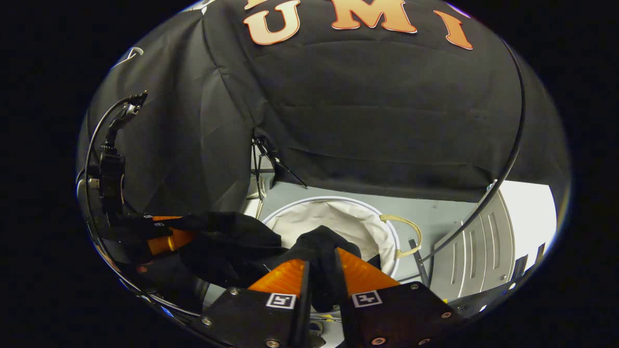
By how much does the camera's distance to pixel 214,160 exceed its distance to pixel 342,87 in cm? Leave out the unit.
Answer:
20.6
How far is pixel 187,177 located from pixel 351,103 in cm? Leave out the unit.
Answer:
101.0
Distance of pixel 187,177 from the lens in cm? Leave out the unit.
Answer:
79.9
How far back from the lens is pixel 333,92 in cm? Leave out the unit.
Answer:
68.2
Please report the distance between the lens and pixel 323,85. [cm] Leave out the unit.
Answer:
67.3
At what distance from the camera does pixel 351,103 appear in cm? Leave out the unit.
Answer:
69.4
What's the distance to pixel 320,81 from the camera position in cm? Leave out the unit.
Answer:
66.3
